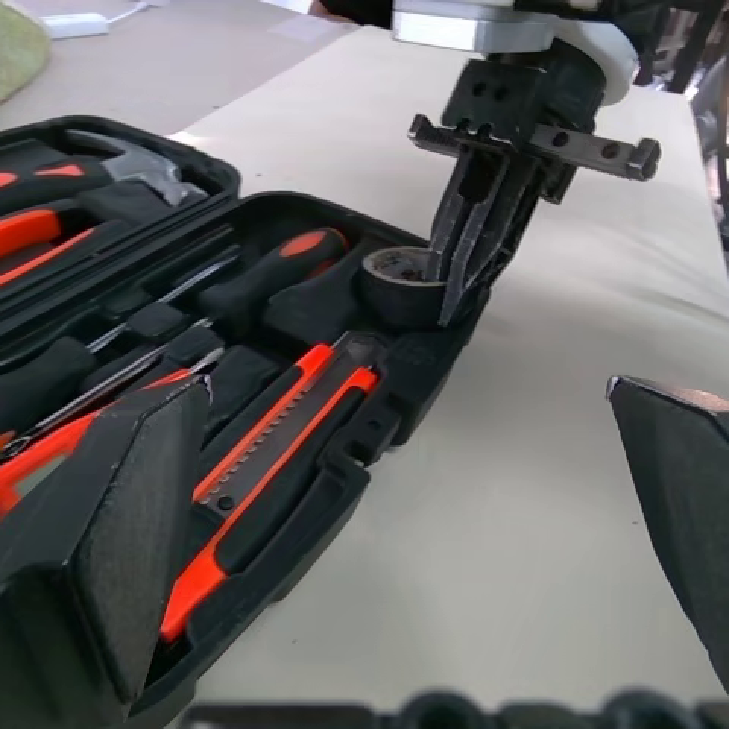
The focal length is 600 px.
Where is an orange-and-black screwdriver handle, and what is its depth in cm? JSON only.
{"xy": [251, 477], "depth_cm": 18.4}
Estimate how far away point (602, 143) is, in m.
0.202
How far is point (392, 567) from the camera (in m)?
0.190
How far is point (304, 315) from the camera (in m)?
0.242
